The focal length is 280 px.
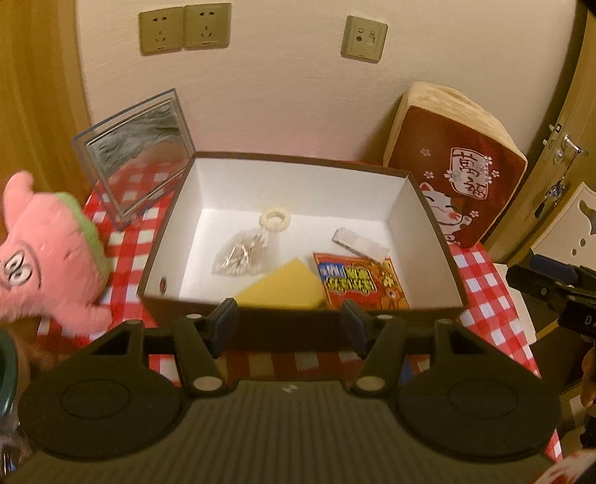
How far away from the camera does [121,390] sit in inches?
2.01

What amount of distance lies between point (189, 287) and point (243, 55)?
16.21 inches

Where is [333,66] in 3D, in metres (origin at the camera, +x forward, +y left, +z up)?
(0.465, -0.086, 0.331)

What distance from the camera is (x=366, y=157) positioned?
0.64m

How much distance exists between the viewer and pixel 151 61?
0.40m

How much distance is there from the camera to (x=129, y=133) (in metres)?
0.38

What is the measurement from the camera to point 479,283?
416 mm

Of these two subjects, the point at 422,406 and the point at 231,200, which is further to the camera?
the point at 231,200

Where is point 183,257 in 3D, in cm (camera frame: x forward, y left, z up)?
(37.1, 14.8, -2.9)

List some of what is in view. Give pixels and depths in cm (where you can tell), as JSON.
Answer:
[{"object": "pink plush", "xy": [48, 253]}, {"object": "red packet", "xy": [359, 280], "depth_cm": 37.6}, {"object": "box", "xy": [432, 227], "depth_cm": 34.1}]

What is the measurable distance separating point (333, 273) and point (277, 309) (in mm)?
158

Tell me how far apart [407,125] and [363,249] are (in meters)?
0.21

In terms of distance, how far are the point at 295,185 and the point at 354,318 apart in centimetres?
34.0

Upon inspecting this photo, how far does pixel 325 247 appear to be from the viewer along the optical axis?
17.23 inches

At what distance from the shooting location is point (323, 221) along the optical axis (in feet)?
1.56

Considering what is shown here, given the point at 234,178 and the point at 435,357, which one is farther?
the point at 234,178

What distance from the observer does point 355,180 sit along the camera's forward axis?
42.4 cm

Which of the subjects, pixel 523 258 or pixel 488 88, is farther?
pixel 523 258
